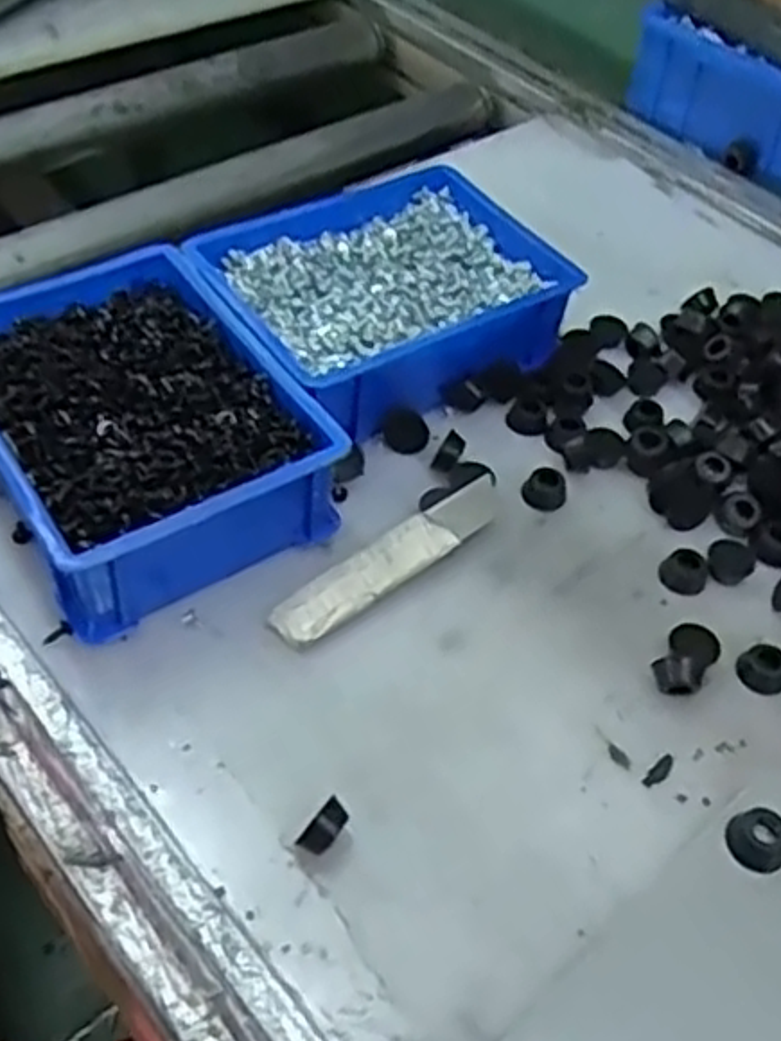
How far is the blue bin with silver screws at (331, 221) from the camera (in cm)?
62.8
